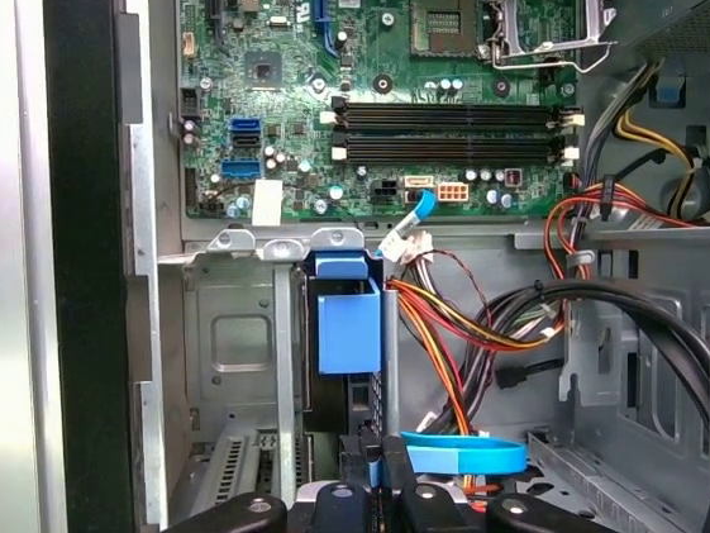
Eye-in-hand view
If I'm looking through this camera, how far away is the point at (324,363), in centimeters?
16.4 cm
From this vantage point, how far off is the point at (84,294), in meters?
0.138 m
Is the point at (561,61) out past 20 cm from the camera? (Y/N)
Y
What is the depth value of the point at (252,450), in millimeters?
282 mm
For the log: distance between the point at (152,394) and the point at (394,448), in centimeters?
7.4 cm
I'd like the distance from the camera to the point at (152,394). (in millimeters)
149 mm
